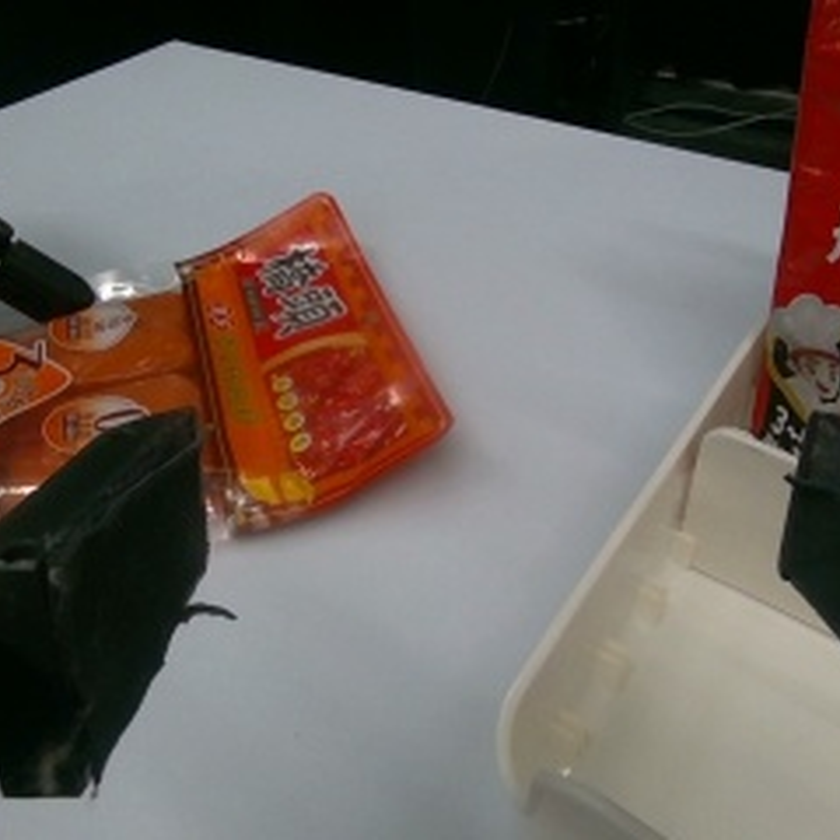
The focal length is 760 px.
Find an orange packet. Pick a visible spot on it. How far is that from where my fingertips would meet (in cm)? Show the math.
Where the fingertips would meet: at (478, 463), depth ≈ 11.2 cm
Orange packet: at (330, 411), depth ≈ 28.2 cm
Ahead = object depth − fingertip depth = 28.2 − 11.2 = 17.0 cm
Right of the fingertips ≈ -4.1 cm
Down from the fingertips ≈ -0.9 cm
Straight-line distance = √(ahead² + right² + down²) = √(17.0² + (-4.1)² + (-0.9)²) = 17.5 cm
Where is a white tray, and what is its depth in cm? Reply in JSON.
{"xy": [694, 729], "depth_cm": 20.4}
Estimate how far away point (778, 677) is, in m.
0.21
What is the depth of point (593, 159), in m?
0.46
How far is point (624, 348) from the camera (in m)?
0.33
